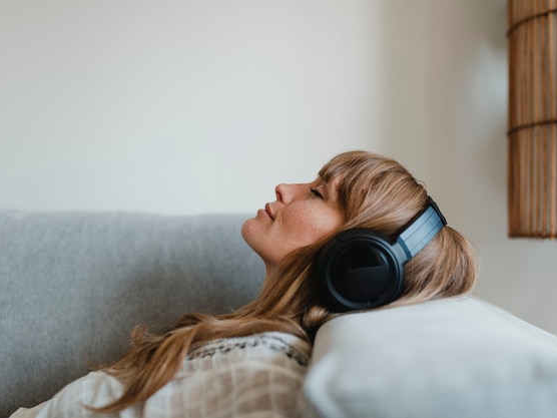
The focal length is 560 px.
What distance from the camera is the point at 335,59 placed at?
4.92ft

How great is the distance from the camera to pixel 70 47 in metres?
1.48

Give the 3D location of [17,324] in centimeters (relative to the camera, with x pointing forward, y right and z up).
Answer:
(108, -50, -22)

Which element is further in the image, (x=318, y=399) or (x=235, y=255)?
(x=235, y=255)

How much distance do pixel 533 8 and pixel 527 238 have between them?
1.74 feet

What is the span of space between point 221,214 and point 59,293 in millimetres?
364

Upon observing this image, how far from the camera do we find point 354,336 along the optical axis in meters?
0.56

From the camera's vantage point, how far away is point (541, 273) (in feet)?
5.03

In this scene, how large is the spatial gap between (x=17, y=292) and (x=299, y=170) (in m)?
0.73

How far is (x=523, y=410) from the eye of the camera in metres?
0.52

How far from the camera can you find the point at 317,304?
80 centimetres

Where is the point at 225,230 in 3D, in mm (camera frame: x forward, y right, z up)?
(1183, -110, -44)

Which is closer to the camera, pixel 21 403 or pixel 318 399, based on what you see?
pixel 318 399

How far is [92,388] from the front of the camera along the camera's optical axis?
2.51ft

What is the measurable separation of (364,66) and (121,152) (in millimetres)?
683

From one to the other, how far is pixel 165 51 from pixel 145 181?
35 cm

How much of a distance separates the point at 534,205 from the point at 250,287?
2.23ft

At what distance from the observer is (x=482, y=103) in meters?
1.52

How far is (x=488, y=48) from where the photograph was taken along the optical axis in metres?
1.52

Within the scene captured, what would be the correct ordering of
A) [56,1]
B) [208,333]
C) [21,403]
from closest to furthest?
[208,333] < [21,403] < [56,1]

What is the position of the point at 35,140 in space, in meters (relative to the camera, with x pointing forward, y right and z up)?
(1.47, -0.63, 0.18)

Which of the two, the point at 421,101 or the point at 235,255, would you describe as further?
the point at 421,101

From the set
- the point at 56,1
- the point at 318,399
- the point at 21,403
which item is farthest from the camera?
the point at 56,1
